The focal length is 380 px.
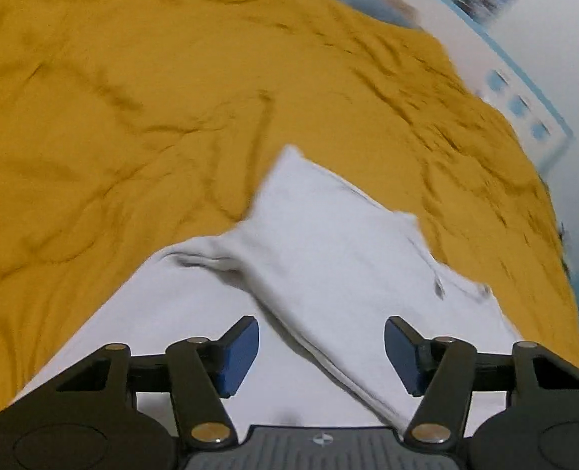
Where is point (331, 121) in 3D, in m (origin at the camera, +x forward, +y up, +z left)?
(0.605, 0.190, -0.068)

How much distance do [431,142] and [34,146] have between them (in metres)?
1.011

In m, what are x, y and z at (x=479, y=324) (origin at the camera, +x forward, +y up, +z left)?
(0.447, -0.121, -0.252)

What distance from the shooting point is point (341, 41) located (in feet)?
3.462

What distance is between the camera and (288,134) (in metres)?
0.477

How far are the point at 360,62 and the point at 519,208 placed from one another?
79.1 cm

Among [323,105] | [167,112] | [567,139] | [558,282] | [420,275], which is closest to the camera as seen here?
[167,112]

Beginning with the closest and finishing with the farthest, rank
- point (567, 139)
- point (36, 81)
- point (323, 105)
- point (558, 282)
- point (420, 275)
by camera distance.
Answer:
1. point (36, 81)
2. point (420, 275)
3. point (323, 105)
4. point (558, 282)
5. point (567, 139)

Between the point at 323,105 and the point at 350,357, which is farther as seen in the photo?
the point at 323,105

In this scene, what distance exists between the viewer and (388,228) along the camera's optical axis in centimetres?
44.2

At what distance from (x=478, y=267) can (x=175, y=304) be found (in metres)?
0.552

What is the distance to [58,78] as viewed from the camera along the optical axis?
267 millimetres

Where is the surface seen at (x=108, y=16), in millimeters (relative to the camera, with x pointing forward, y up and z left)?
(382, 277, 239)

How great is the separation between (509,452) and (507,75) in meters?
1.961

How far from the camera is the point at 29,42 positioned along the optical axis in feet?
0.867

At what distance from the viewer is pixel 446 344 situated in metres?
0.097

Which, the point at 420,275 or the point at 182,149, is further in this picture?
the point at 420,275

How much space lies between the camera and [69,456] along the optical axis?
49mm

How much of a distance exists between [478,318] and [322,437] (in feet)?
1.551

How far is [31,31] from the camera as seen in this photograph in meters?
0.274

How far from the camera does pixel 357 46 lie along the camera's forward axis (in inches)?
44.13

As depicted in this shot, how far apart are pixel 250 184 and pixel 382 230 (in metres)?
0.169

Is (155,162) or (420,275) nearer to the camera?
(155,162)
